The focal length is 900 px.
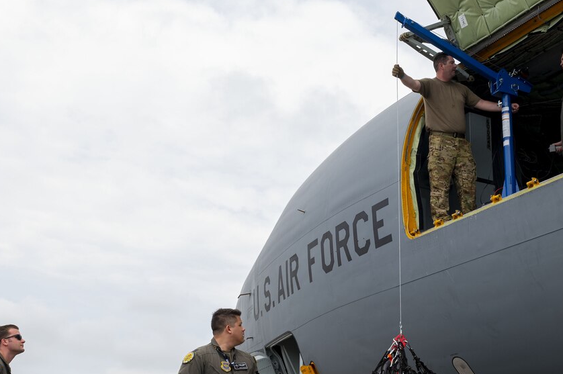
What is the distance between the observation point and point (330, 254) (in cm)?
1000

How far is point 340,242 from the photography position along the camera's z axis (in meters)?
9.79

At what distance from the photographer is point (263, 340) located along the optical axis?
39.7 feet

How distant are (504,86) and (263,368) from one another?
5.09 metres

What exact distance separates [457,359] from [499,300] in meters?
1.00

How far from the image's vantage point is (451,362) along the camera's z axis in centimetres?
824

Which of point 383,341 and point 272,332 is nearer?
point 383,341

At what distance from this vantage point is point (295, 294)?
10876 mm

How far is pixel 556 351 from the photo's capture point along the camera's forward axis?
7.07 m

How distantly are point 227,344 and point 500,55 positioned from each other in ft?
14.0

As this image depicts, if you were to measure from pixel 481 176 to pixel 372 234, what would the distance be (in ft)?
4.64

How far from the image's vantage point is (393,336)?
883 centimetres

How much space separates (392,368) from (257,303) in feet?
16.4

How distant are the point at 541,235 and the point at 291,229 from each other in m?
4.79

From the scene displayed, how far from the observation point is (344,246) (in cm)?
967

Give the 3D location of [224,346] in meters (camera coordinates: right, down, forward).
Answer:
(-0.43, 1.22, 6.97)

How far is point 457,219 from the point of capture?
7.96 m

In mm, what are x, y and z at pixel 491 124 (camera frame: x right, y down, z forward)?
(2333, -697, 9863)

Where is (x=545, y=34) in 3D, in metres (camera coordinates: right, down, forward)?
(2.59, -1.50, 8.67)
